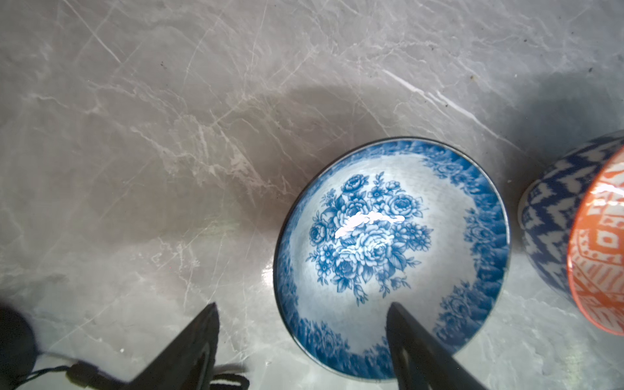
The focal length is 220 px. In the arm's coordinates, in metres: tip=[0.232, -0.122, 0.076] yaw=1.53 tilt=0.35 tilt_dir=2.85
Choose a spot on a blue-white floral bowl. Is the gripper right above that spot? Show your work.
Blue-white floral bowl: at (391, 257)
Spot straight below the gripper: (299, 287)
Gap right in the picture ≈ 0.067 m
Gap up in the picture ≈ 0.000 m
Picture right, in the arm's axes = (cos(yaw), sin(yaw)) = (cos(1.53), sin(1.53)) = (0.041, 0.999)
Picture up, in the arm's axes = (-sin(yaw), cos(yaw)) = (-0.999, 0.041)
Move = gap right × picture right + gap up × picture up = 0.067 × (0.041, 0.999) + 0.000 × (-0.999, 0.041) = (0.003, 0.067) m
New position = tip + move = (0.232, -0.122) + (0.003, 0.067) = (0.235, -0.055) m
Length of the move = √(0.003² + 0.067²) = 0.067 m
Lined up (within 0.02 m)? 0.067 ≥ 0.02, so no
